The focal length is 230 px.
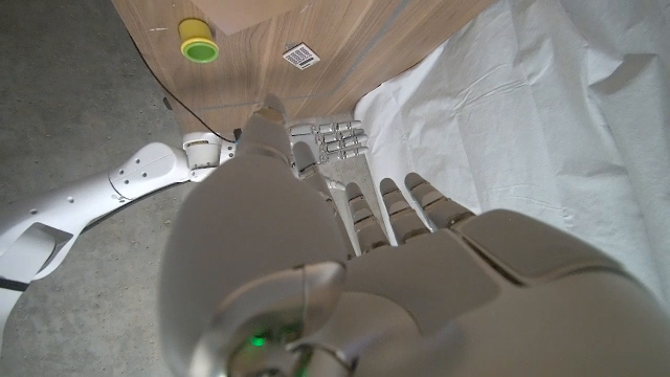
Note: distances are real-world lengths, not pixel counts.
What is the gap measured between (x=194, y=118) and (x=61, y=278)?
565mm

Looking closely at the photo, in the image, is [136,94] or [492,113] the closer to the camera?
[492,113]

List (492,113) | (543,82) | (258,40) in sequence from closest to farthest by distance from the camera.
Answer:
(258,40) → (543,82) → (492,113)

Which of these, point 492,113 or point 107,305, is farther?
point 107,305

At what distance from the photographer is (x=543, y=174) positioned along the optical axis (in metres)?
0.55

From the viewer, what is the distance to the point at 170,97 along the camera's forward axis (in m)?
0.54

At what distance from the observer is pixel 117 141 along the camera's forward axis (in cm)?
72.8

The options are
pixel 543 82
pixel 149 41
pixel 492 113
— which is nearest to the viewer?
pixel 149 41

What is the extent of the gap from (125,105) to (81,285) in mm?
518

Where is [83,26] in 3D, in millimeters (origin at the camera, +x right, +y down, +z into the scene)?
(-767, -483, 703)

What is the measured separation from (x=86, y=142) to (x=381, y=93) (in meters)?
0.97

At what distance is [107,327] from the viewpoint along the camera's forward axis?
0.70 meters

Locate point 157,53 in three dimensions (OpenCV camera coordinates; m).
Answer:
(-0.309, -0.232, 0.400)

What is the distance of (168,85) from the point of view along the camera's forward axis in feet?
1.62

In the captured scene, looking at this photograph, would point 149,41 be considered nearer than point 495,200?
Yes

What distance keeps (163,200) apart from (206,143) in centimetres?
48.2

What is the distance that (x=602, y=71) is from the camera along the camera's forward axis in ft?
1.39

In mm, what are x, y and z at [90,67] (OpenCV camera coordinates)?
(-749, -372, 706)

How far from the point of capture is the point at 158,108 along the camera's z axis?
77.9 cm

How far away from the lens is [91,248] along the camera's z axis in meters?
0.69

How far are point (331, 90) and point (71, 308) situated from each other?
38.77 inches

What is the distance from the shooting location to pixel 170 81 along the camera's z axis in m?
0.48

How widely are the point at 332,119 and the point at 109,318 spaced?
3.380ft
